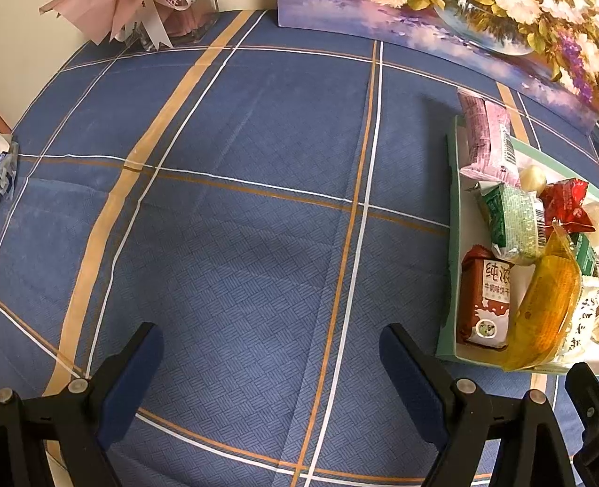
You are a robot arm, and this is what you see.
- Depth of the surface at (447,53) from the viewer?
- about 0.309 m
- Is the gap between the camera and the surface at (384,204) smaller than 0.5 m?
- yep
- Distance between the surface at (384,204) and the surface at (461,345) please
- about 0.126 m
